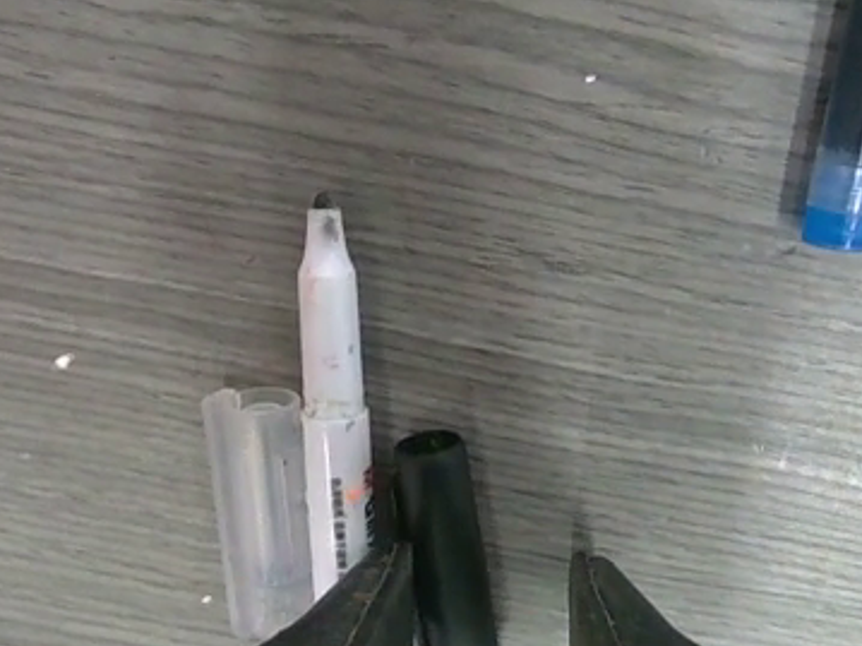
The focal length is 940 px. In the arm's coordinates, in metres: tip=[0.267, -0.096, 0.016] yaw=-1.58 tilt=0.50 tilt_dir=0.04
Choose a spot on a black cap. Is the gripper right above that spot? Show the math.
Black cap: at (433, 491)
Going straight down, the gripper lands at: (486, 567)
Offset right in the image ≈ -0.008 m
Offset up in the image ≈ 0.015 m
Image right, in the arm's axes = (cos(yaw), sin(yaw)) = (cos(-1.58), sin(-1.58)) = (-0.009, -1.000)
Image up, in the arm's axes = (-sin(yaw), cos(yaw)) = (1.000, -0.009)
Move = offset right × image right + offset up × image up = -0.008 × (-0.009, -1.000) + 0.015 × (1.000, -0.009) = (0.015, 0.008) m
Target = tip + move = (0.267, -0.096) + (0.015, 0.008) = (0.282, -0.088) m
Length of the move = √(0.015² + 0.008²) = 0.017 m
Lined up (within 0.02 m)? 0.017 < 0.02, so yes
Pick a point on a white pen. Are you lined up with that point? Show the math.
White pen: at (337, 426)
Going straight down, the gripper lands at: (486, 567)
Offset right in the image ≈ -0.022 m
Offset up in the image ≈ 0.024 m
Image right, in the arm's axes = (cos(yaw), sin(yaw)) = (cos(-1.58), sin(-1.58)) = (-0.009, -1.000)
Image up, in the arm's axes = (-sin(yaw), cos(yaw)) = (1.000, -0.009)
Move = offset right × image right + offset up × image up = -0.022 × (-0.009, -1.000) + 0.024 × (1.000, -0.009) = (0.024, 0.022) m
Target = tip + move = (0.267, -0.096) + (0.024, 0.022) = (0.291, -0.074) m
Length of the move = √(0.024² + 0.022²) = 0.033 m
Lined up (within 0.02 m)? 0.033 ≥ 0.02, so no
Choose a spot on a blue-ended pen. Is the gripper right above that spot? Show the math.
Blue-ended pen: at (860, 150)
Going straight down, the gripper lands at: (486, 567)
Offset right in the image ≈ 0.046 m
Offset up in the image ≈ 0.064 m
Image right, in the arm's axes = (cos(yaw), sin(yaw)) = (cos(-1.58), sin(-1.58)) = (-0.009, -1.000)
Image up, in the arm's axes = (-sin(yaw), cos(yaw)) = (1.000, -0.009)
Move = offset right × image right + offset up × image up = 0.046 × (-0.009, -1.000) + 0.064 × (1.000, -0.009) = (0.064, -0.047) m
Target = tip + move = (0.267, -0.096) + (0.064, -0.047) = (0.331, -0.143) m
Length of the move = √(0.064² + (-0.047)²) = 0.079 m
Lined up (within 0.02 m)? 0.079 ≥ 0.02, so no
